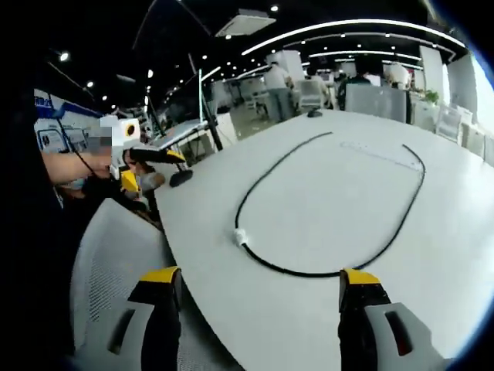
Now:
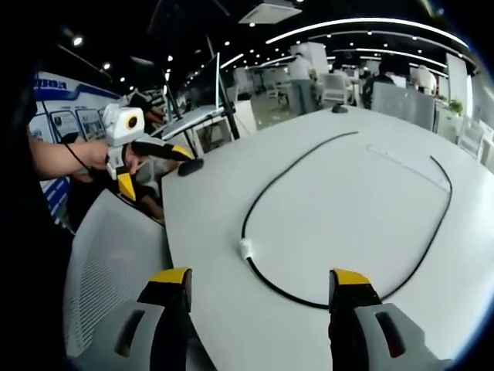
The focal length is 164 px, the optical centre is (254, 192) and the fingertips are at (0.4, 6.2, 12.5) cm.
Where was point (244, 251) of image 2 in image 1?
[239, 239]
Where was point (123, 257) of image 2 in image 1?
[128, 258]
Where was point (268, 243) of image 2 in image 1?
[260, 232]
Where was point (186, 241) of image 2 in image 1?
[185, 239]
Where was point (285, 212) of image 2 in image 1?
[272, 205]
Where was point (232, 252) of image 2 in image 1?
[228, 241]
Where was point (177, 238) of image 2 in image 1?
[176, 238]
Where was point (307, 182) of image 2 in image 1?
[290, 180]
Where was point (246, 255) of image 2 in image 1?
[241, 242]
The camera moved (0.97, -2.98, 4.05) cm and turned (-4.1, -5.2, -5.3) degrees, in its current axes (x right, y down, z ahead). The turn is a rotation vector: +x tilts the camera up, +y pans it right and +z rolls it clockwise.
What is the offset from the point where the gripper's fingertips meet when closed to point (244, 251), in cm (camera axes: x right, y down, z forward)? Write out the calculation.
In image 1: (239, 239)
Lens distortion: small
Without the rotation = (239, 239) rotated by (4.1, 5.2, 5.3) degrees = (250, 225)
Shift in y = 225 − 251 = -26 px
Pixels from centre = 225 − 192 = 33 px
Depth = (focal length × move down − pixels from centre × move ahead) ÷ shift = (164 × (-2.98) − 33 × 4.05) ÷ (-26) = (-488.72 − 133.65) ÷ (-26) = -622.37 ÷ (-26) = 23.9 cm
Right of the camera ≈ -1.5 cm
Down from the camera ≈ 9.1 cm
From the fingertips = (right, down, depth) − fingertips = (-1.5, 9.1, 23.9) − (0.4, 6.2, 12.5) = (-1.9, 2.9, 11.4) cm
Between the fingers? no
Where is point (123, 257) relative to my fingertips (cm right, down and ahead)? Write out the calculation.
In image 1: (128, 258)
Lens distortion: too large to triangulate
Depth ≈ 20.4 cm
Right of the camera ≈ -23.2 cm
Down from the camera ≈ 11.6 cm
From the fingertips = (right, down, depth) − fingertips = (-23.2, 11.6, 20.4) − (0.4, 6.2, 12.5) = (-23.6, 5.4, 7.9) cm
Between the fingers? no
